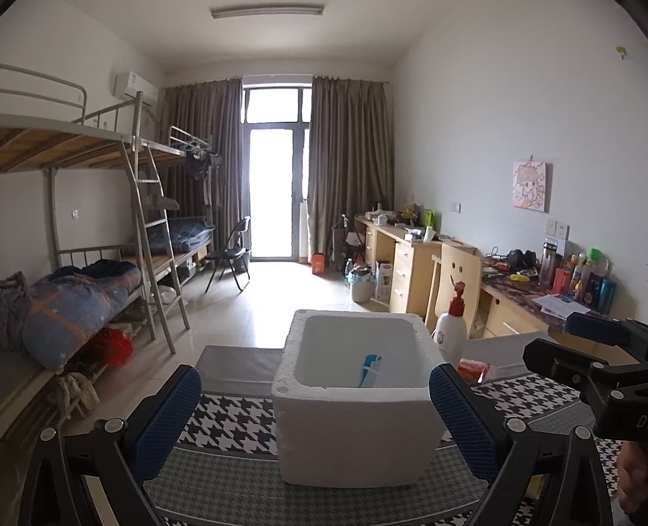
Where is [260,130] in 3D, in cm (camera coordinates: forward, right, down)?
(358.7, -88.2, -192.3)

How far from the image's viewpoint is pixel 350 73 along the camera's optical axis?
334.5 centimetres

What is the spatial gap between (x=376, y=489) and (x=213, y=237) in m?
3.706

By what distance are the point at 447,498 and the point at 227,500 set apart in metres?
0.267

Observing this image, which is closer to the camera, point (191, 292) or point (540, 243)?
point (540, 243)

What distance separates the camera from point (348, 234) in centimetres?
335.0

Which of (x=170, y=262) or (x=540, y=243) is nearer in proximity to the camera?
(x=540, y=243)

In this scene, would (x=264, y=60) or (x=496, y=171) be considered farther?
(x=264, y=60)

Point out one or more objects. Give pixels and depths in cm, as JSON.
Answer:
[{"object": "foam box", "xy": [357, 431], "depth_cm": 21.8}, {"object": "table", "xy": [240, 503], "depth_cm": 21.8}]

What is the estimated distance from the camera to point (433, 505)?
0.215 meters

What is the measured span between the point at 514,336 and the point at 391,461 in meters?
0.595

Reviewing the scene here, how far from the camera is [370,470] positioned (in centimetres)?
23.7

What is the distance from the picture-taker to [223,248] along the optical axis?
3.636 meters

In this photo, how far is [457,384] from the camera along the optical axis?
8.7 centimetres

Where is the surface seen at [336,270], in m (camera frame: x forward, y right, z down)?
(3.646, 0.169, 0.103)

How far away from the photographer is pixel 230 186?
11.539 ft

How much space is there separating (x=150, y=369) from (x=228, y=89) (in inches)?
142.74

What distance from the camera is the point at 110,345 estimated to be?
128.6cm
